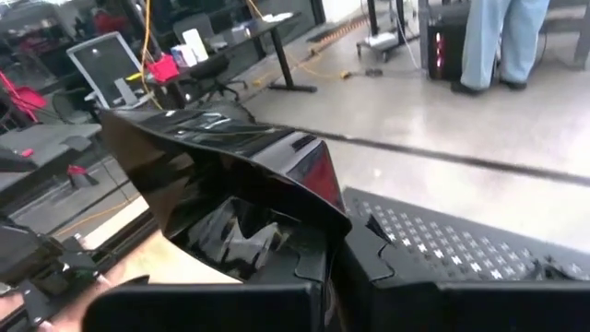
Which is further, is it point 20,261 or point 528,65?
point 528,65

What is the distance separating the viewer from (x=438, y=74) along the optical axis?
2651mm

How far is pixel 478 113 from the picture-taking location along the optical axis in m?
2.123

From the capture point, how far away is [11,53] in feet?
9.352

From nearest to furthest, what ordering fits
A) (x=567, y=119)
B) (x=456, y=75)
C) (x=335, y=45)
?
(x=567, y=119), (x=456, y=75), (x=335, y=45)

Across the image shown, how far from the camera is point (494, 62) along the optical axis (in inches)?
92.08

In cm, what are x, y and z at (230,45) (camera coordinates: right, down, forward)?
(-59.1, -101.0, 250.3)

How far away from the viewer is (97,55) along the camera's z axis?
2.662 meters

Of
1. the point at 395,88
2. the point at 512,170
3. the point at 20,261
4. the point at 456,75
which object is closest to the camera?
the point at 20,261

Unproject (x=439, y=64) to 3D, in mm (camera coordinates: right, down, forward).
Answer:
(1198, -885, 2587)

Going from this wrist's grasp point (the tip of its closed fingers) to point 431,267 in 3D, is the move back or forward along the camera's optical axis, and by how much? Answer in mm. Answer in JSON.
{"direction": "forward", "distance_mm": 168}

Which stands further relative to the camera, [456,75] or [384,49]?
[384,49]

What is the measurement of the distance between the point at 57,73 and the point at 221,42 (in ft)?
6.294

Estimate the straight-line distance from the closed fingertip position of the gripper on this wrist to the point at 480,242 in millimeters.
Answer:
243

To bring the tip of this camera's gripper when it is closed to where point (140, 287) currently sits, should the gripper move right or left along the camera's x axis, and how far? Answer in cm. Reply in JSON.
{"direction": "left", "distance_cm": 3.0}

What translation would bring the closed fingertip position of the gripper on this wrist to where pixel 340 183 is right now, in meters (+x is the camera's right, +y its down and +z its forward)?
(0.246, 0.093, 1.847)

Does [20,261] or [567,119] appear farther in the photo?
[567,119]

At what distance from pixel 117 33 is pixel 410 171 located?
2787mm

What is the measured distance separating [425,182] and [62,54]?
3.691 metres

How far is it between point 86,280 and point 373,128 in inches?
83.17

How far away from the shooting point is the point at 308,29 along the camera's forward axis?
5.178m

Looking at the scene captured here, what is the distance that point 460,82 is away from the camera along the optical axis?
98.29 inches

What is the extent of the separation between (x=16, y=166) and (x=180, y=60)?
231.5cm

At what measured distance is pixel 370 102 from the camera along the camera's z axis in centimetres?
272.6

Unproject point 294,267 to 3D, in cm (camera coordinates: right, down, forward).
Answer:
(-0.1, 2.1, 6.3)

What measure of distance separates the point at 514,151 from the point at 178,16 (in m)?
3.797

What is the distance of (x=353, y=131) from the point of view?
95.39 inches
